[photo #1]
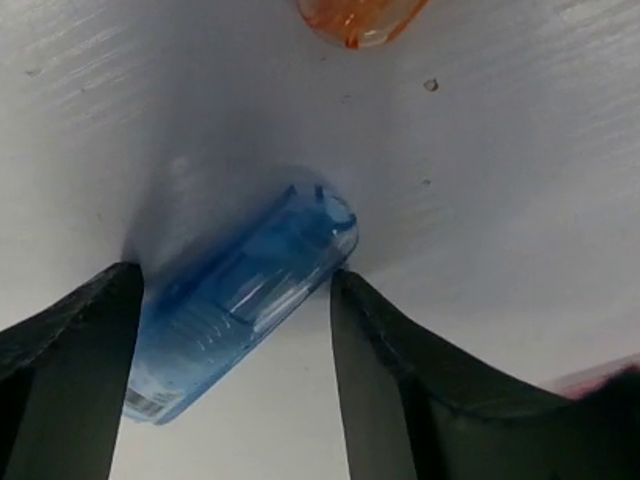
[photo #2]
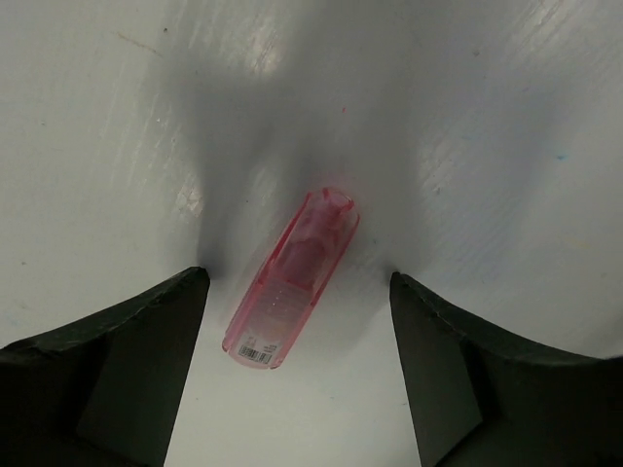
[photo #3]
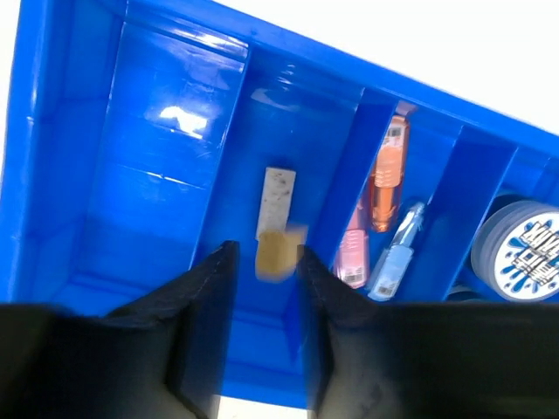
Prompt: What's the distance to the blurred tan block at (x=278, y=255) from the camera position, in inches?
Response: 9.9

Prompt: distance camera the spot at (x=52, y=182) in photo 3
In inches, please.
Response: 7.1

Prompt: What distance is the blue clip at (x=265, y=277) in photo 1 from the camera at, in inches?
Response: 5.3

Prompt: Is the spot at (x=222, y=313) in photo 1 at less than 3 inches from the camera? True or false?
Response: False.

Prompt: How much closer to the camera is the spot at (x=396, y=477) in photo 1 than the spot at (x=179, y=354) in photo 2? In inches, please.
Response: 1.8

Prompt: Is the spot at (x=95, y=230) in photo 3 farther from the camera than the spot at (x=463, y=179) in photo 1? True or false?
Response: True.

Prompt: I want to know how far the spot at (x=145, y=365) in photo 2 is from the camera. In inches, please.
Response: 3.9

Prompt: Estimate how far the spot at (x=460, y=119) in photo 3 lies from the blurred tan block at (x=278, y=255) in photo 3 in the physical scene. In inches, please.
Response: 5.7

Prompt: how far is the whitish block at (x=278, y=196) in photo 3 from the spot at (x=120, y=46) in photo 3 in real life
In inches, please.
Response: 5.4

